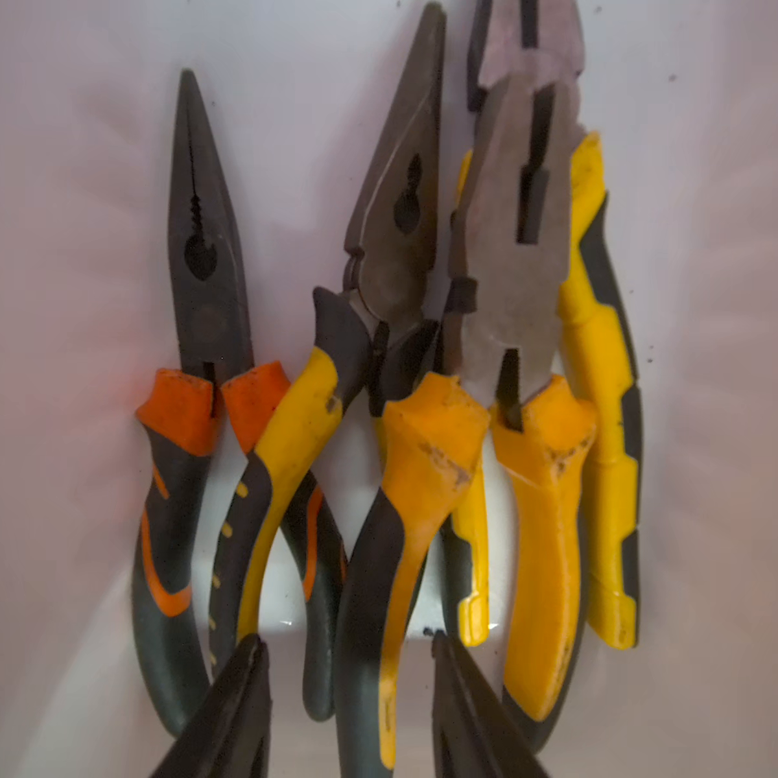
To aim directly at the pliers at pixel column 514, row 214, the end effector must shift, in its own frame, up.
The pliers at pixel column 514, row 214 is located 3.6 in from the end effector's fingertips.
